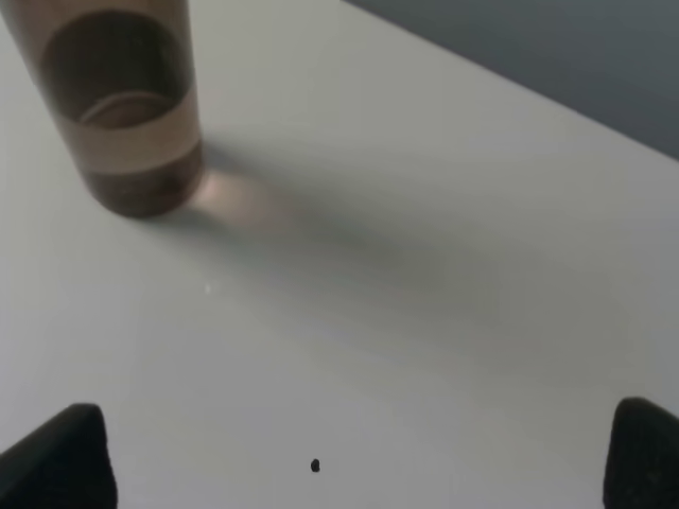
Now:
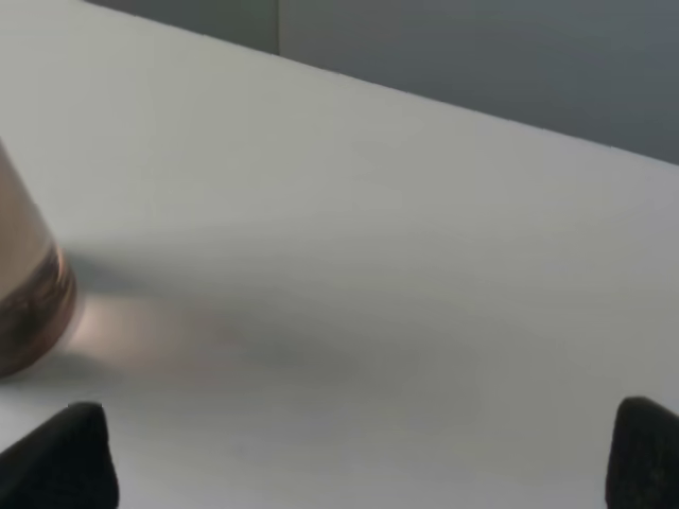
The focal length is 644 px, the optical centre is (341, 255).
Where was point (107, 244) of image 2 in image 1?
[226, 131]
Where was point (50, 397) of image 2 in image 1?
[183, 238]
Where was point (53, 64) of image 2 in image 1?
out of view
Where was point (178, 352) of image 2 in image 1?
[275, 223]
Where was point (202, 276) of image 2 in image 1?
[296, 169]
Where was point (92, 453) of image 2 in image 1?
on the gripper
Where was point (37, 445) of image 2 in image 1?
on the gripper
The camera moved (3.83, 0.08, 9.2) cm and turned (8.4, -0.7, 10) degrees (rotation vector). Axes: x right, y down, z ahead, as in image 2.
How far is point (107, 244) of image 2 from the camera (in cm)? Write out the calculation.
Match in image 1: (226, 131)
Lens distortion: small
With the camera's turn undone = (226, 131) rotated by (-8.4, 0.7, -10) degrees = (224, 247)
Parallax in x = 224 − 107 = 117 px
Pixels from centre = 224 − 341 = -117 px
Depth = (focal length × move right − pixels from centre × move ahead) ÷ parallax = (644 × 3.83 − (-117) × 9.2) ÷ 117 = (2466.52 − (-1076.4)) ÷ 117 = 3542.92 ÷ 117 = 30.3 cm
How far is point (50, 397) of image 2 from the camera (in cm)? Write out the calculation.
Match in image 1: (183, 238)
Lens distortion: small
With the camera's turn undone = (183, 238) rotated by (-8.4, 0.7, -10) degrees = (197, 360)
Parallax in x = 197 − 50 = 147 px
Pixels from centre = 197 − 341 = -144 px
Depth = (focal length × move right − pixels from centre × move ahead) ÷ parallax = (644 × 3.83 − (-144) × 9.2) ÷ 147 = (2466.52 − (-1324.8)) ÷ 147 = 3791.32 ÷ 147 = 25.8 cm
